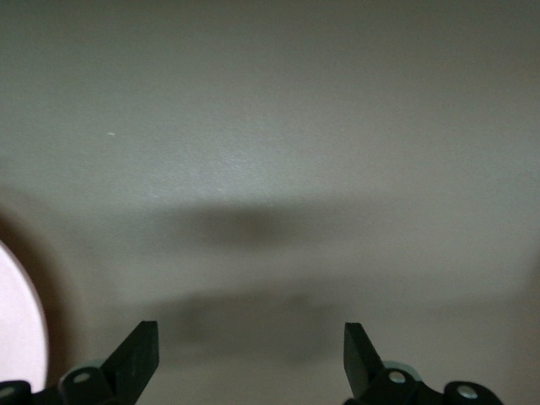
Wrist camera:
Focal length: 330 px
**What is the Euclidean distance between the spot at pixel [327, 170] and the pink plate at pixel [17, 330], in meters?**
about 0.210 meters

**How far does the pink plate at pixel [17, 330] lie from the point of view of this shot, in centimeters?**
about 18.8 centimeters

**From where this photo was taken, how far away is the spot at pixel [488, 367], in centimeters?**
about 23.1 centimeters

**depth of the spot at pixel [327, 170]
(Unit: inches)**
about 8.6 inches

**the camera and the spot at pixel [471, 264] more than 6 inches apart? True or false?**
true

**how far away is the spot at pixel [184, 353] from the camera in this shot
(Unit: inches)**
about 8.3 inches

